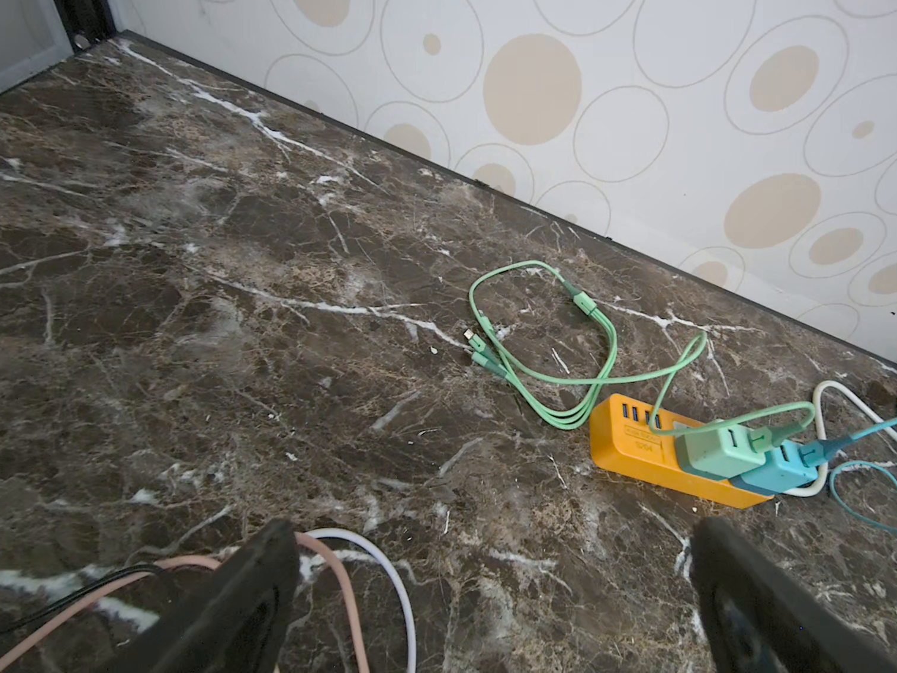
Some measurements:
To make more packing room between the gripper and the orange power strip, which direction should the orange power strip be pushed, as seen from the camera, right or left?
[A] left [B] right
Answer: B
If you cut the photo in half but wanted to keep the orange power strip, which half would you keep, right or left?
[A] right [B] left
Answer: A
To move the teal charger cube at (720, 452) toward the frame edge it is already nearest, should the wrist yaw left or right?
[A] right [B] left
Answer: B
Is the teal charger cube at (720, 452) neither right of the centre nor in the exact middle of the photo?
[A] no [B] yes
Answer: A
